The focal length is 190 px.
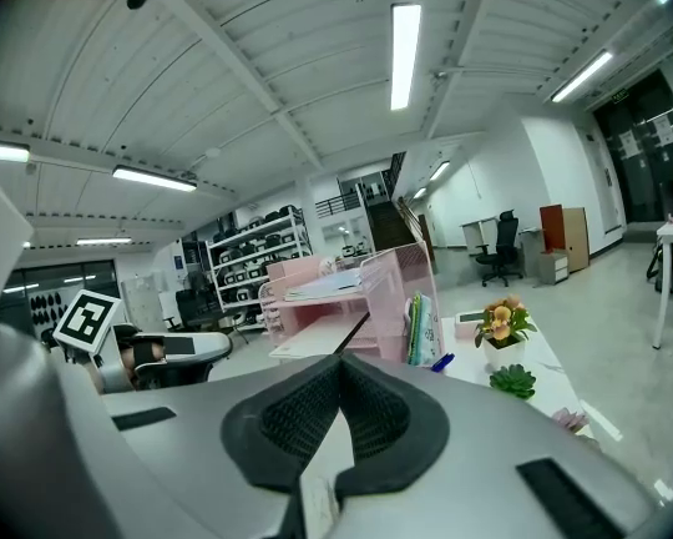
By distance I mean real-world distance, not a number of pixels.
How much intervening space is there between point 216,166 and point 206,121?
1018mm

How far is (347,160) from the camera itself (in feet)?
9.976

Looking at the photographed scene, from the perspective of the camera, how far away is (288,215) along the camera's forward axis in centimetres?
296.5

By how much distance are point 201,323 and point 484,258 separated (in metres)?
4.777

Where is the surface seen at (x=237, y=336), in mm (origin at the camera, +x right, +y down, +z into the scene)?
(-1911, 1294, 3331)

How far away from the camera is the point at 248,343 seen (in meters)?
2.874

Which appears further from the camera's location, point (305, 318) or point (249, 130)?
point (249, 130)

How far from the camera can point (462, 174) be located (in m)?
3.482

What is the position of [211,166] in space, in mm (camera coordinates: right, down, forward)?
(-1987, -1591, 2428)

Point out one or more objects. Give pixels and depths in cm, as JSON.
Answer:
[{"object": "organizer", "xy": [385, 300], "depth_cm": 32.9}]

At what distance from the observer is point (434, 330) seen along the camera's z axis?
35.7 centimetres

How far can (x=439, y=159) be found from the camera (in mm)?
3570

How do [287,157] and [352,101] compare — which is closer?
[352,101]

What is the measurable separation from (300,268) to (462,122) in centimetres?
383.9

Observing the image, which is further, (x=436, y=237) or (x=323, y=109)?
(x=436, y=237)

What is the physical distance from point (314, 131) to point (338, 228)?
248.0cm

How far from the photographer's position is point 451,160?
11.751 feet

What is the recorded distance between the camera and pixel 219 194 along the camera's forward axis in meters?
3.190
